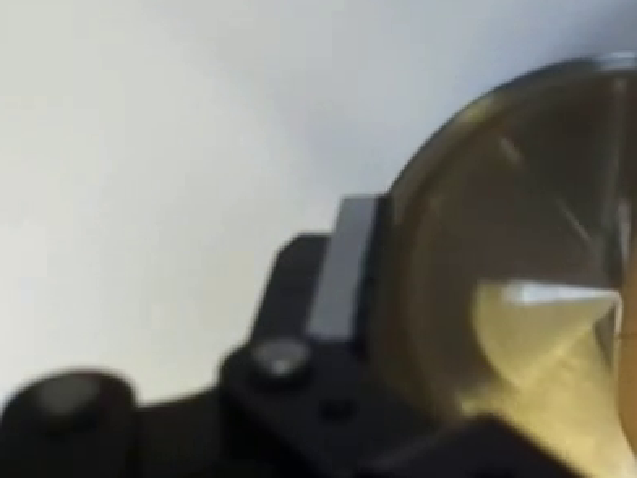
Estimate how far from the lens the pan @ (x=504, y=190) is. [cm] 20.3
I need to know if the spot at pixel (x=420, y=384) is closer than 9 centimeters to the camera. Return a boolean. false
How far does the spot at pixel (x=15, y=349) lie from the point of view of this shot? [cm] 27.5
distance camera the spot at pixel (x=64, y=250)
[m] 0.266
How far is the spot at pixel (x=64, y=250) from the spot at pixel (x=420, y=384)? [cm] 9.7
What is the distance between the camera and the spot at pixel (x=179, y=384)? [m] 0.267
